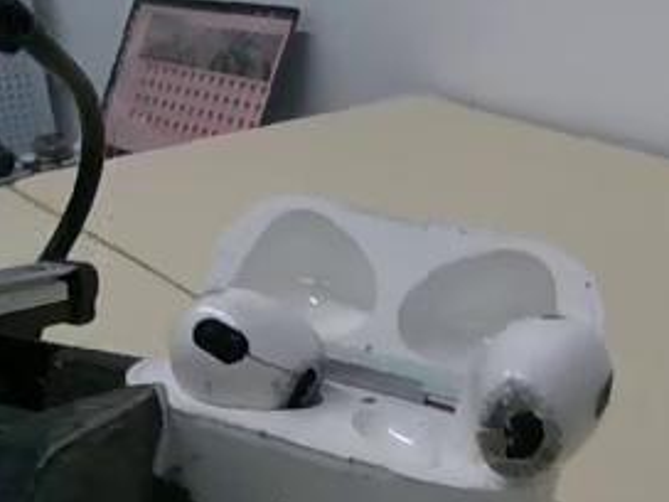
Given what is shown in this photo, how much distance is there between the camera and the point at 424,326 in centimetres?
12.2

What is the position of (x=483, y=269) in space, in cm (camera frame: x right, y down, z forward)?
(1.9, 0.3, 12.5)

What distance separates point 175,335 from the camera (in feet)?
0.375

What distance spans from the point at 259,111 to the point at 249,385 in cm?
84.7

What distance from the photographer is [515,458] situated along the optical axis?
0.330ft

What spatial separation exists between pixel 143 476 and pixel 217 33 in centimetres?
93.2

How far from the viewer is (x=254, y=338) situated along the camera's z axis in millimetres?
111

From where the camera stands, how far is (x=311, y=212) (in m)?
0.128

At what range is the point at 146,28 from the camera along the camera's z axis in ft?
3.453

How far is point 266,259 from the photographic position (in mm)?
130

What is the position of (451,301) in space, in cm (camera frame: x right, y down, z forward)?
(1.5, 0.7, 12.4)

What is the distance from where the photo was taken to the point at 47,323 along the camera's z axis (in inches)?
7.31

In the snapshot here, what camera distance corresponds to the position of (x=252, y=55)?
0.959 meters

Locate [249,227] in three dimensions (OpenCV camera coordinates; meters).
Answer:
(-0.011, -0.003, 0.131)
